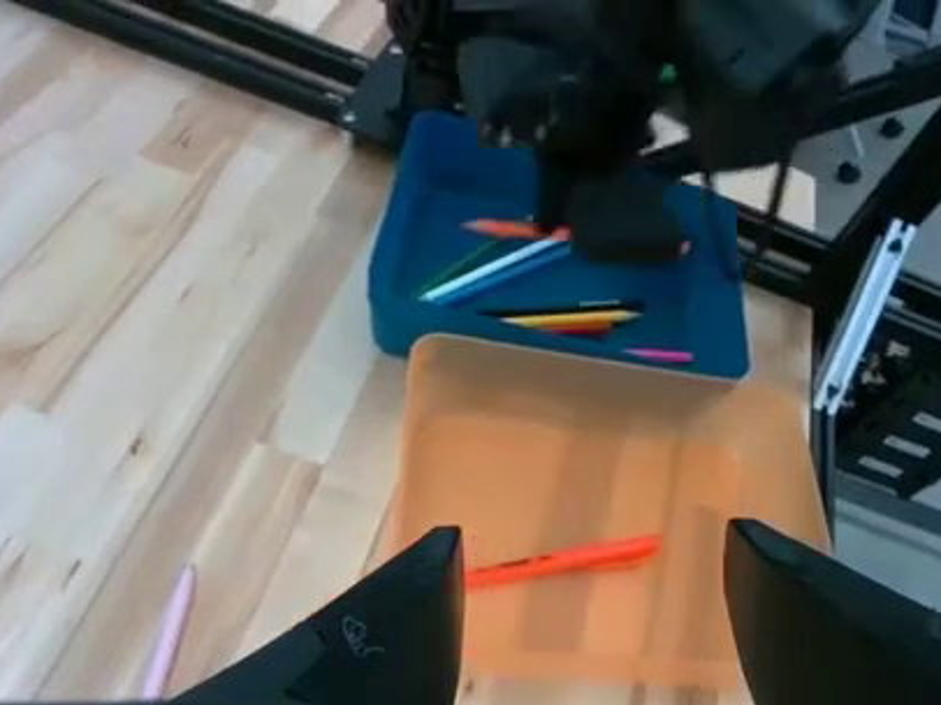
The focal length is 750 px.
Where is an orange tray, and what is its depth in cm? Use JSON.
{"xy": [569, 451], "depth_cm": 50.5}
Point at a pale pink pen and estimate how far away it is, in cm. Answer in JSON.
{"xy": [168, 648], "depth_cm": 37.6}
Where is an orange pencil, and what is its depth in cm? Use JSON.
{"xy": [610, 555], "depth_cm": 46.3}
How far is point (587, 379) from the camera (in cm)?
48.8
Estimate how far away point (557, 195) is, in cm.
43.3
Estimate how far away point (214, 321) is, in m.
0.487
